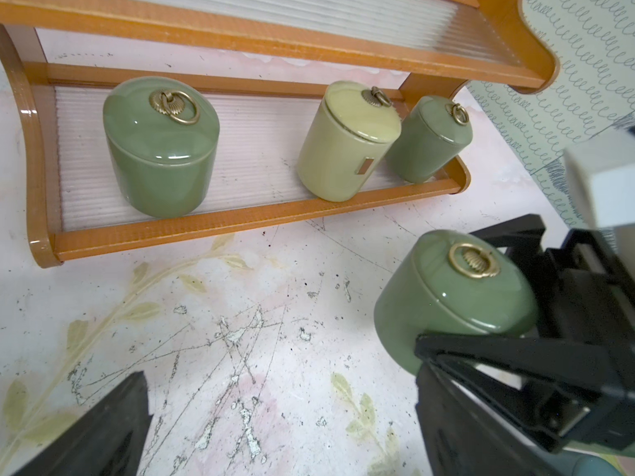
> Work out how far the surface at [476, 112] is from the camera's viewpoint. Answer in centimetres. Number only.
62.7
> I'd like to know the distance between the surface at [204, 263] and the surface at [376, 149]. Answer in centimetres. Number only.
18.3
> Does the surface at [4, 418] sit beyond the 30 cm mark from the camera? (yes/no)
No.
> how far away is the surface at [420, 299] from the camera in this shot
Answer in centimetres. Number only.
17.9
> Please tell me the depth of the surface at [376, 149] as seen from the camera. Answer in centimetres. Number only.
25.7
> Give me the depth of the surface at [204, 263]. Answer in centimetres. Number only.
24.4
